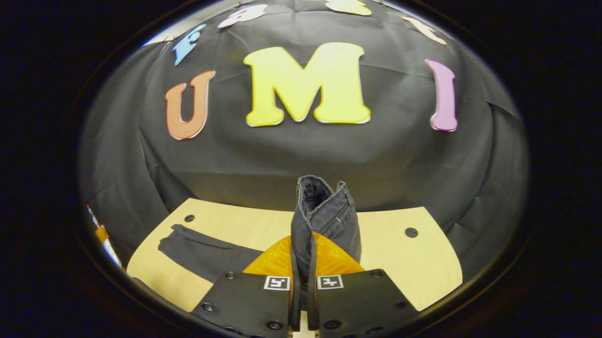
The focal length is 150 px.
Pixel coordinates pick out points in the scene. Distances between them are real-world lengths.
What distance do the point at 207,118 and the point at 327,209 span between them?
19.54 inches

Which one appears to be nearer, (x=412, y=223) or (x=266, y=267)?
(x=266, y=267)

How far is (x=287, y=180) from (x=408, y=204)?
1.638ft

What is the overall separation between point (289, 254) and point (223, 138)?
468 mm

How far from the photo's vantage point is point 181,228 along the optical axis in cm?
38.6

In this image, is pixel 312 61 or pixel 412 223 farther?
pixel 412 223

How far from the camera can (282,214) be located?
21.12 inches

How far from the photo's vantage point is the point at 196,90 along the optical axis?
0.356 m

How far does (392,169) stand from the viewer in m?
0.420

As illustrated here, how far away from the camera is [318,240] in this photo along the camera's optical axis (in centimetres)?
12.5

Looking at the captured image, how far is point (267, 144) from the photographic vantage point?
0.434m

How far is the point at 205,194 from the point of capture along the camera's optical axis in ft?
1.861

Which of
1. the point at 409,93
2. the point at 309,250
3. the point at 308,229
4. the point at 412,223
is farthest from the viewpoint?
the point at 412,223

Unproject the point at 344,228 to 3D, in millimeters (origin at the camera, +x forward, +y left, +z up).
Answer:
(153, -48, -71)

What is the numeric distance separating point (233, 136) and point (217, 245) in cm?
39.2

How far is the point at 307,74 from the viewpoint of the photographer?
0.332 meters

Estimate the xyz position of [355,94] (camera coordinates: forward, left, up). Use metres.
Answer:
(0.337, -0.146, 0.239)

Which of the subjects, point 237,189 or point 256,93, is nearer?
point 256,93

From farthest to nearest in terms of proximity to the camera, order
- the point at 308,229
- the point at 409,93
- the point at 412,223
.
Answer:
the point at 412,223 → the point at 409,93 → the point at 308,229

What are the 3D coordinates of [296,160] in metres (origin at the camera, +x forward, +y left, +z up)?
(0.441, 0.016, 0.040)

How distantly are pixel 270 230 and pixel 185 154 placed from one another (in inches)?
18.14

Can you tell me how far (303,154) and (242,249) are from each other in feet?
1.199

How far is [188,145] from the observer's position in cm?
44.8
